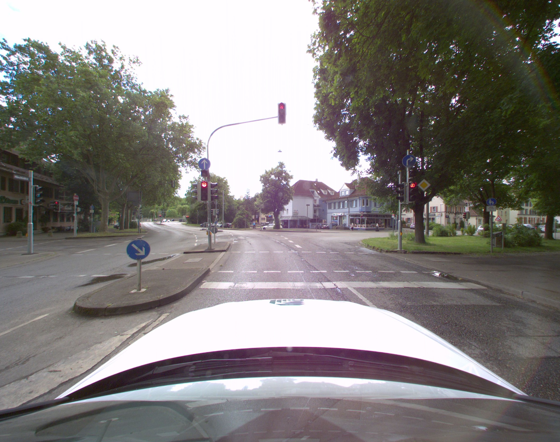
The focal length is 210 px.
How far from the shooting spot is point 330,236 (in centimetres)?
2284

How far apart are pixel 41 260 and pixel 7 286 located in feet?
15.7

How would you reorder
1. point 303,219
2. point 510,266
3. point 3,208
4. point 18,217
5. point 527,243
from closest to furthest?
point 510,266, point 527,243, point 3,208, point 18,217, point 303,219

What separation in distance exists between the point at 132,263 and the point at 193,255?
2247 mm

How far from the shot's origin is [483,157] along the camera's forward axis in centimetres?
893

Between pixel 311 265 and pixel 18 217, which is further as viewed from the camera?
pixel 18 217

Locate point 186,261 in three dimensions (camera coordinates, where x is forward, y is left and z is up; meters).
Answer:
(7.95, 3.68, -1.54)

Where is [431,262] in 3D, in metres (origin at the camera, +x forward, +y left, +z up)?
(8.01, -5.65, -1.60)

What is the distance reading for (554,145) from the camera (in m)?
7.96

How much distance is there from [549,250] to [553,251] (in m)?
0.51

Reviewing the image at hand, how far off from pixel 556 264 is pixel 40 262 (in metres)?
20.1

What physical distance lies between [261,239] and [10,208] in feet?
88.3

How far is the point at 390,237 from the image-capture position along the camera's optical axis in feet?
65.6

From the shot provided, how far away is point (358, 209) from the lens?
4493 centimetres

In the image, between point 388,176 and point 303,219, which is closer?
point 388,176

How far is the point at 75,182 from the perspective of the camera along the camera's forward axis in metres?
24.4

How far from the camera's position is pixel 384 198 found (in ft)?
46.4

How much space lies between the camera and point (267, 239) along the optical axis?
59.4 ft

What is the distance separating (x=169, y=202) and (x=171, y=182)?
23539mm

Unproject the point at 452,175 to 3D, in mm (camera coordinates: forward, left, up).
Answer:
(14105, -11317, 2962)

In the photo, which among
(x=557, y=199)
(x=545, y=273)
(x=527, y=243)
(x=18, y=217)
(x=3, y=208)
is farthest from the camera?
(x=18, y=217)

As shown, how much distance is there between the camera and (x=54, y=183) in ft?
93.0

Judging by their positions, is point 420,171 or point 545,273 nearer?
point 545,273
